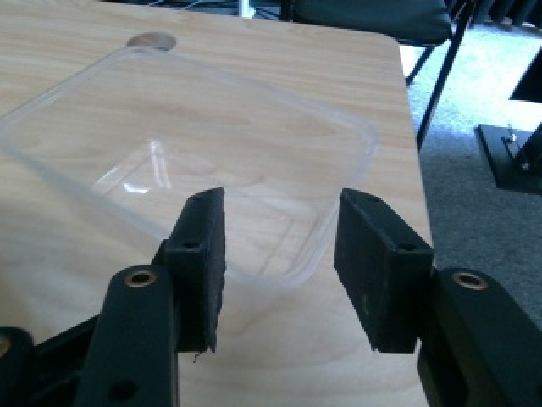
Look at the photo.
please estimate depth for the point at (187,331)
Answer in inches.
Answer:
roughly 3 inches
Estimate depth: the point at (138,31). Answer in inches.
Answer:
roughly 15 inches
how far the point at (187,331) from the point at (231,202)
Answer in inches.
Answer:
roughly 6 inches
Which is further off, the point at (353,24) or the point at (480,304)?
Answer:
the point at (353,24)
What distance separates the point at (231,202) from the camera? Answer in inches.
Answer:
roughly 9 inches
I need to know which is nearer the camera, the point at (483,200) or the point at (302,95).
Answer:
the point at (302,95)
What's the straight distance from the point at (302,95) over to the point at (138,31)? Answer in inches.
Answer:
roughly 8 inches
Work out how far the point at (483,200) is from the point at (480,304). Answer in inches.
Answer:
roughly 47 inches
